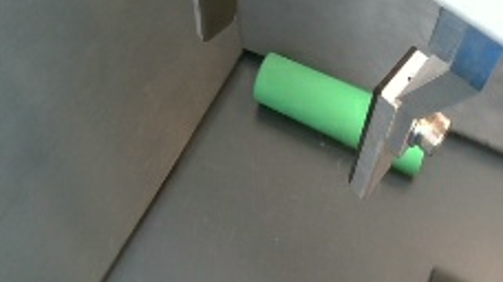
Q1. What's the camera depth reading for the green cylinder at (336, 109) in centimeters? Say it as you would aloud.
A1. twenty-nine centimetres

